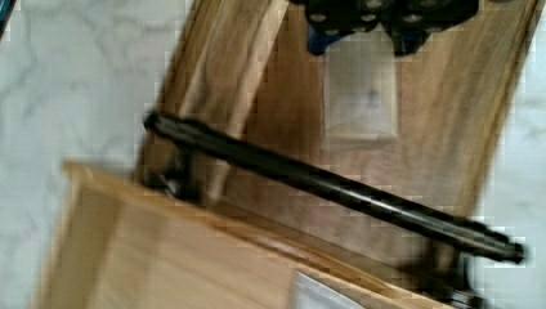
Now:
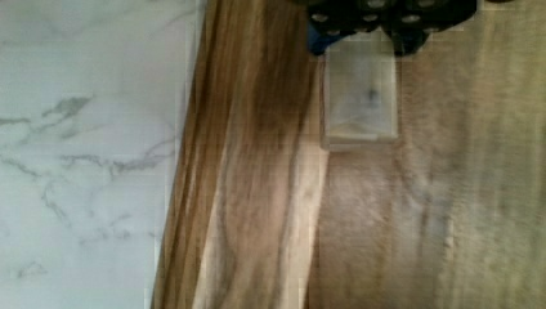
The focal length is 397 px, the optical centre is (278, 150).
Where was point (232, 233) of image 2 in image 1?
[211, 75]
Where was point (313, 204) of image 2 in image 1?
[263, 64]
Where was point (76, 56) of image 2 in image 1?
out of view
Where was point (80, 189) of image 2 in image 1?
[121, 42]
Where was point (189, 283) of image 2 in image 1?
[180, 101]
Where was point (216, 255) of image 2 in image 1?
[199, 87]
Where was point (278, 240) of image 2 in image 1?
[238, 83]
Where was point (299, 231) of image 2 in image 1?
[251, 79]
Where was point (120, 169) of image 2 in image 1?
[148, 32]
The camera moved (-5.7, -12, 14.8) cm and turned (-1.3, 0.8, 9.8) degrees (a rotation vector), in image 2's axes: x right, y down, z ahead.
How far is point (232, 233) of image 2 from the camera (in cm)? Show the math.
Same point in image 1: (211, 75)
Lens distortion: small
With the camera's turn undone = (211, 75) rotated by (1.3, -0.8, -9.8) degrees = (192, 79)
Shift in y = 79 - 233 = -154 px
Pixels from centre = 79 - 150 = -71 px
Depth = (focal length * move down - pixels from centre * move ahead) / shift = (397 * (-12) - (-71) * 14.8) / (-154) = (-4764 - (-1050.8)) / (-154) = -3713.2 / (-154) = 24.1 cm
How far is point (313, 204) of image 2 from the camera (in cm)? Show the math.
Same point in image 1: (263, 64)
Lens distortion: small
With the camera's turn undone = (263, 64) rotated by (1.3, -0.8, -9.8) degrees = (242, 59)
Shift in y = 59 - 204 = -145 px
Pixels from centre = 59 - 150 = -91 px
Depth = (focal length * move down - pixels from centre * move ahead) / shift = (397 * (-12) - (-91) * 14.8) / (-145) = (-4764 - (-1346.8)) / (-145) = -3417.2 / (-145) = 23.6 cm
